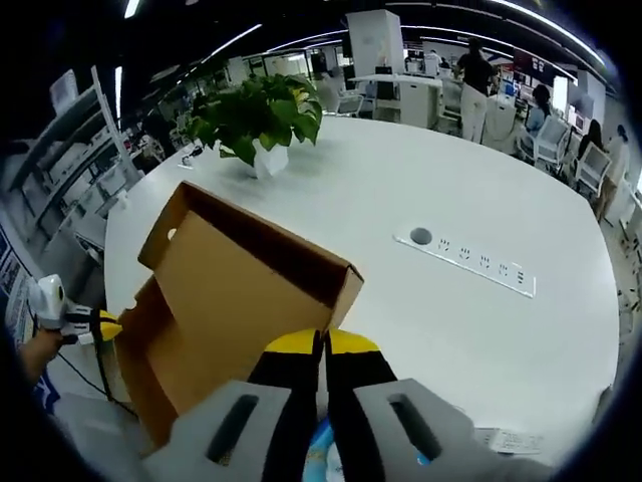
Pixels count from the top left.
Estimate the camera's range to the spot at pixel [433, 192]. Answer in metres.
0.42
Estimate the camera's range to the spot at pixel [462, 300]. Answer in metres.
0.25
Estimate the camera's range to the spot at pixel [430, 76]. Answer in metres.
3.12
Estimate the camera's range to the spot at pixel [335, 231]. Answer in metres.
0.39
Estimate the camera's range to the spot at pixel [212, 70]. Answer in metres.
3.96
